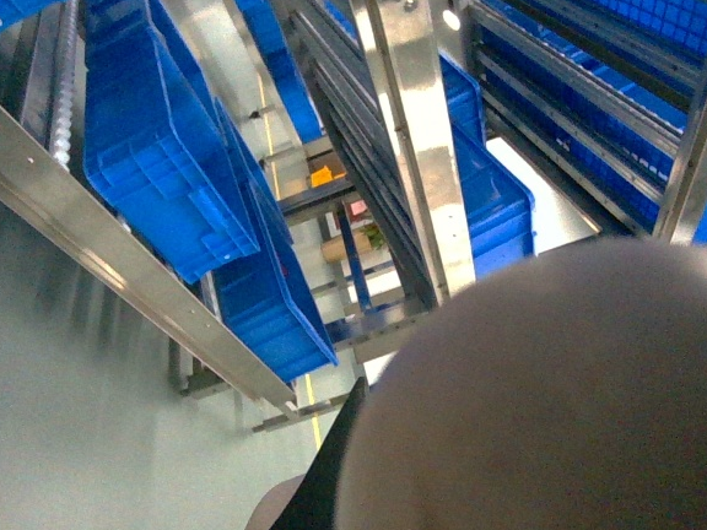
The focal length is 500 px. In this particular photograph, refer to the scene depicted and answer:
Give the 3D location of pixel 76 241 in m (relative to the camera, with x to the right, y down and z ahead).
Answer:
(-0.426, -0.036, 0.763)

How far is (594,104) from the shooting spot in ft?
3.86

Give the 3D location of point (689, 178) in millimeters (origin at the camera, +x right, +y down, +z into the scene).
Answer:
(640, -165, 925)

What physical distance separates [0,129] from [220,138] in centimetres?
63.3

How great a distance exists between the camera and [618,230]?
123.9cm

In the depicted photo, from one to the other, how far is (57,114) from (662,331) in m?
0.95

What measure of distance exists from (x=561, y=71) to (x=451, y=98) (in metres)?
0.28

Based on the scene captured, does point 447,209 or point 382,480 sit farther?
point 447,209

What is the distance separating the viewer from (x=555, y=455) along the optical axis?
0.177 feet

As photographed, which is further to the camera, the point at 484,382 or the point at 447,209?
the point at 447,209

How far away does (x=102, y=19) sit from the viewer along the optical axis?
114.0 cm

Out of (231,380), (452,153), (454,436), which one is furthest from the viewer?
(231,380)

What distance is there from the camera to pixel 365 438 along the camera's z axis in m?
0.07

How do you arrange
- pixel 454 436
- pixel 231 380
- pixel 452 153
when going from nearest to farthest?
pixel 454 436 → pixel 452 153 → pixel 231 380

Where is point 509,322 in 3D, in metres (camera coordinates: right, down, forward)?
(0.021, 0.008, 0.067)

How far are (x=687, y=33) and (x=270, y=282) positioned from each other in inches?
36.31

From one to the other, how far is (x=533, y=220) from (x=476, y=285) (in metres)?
0.95

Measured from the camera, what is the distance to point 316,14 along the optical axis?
3.846 feet

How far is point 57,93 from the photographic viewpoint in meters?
0.86

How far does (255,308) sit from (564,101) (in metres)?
0.95

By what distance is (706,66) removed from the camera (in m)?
0.76

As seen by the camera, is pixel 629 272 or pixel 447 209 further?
pixel 447 209

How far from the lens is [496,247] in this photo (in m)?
1.04
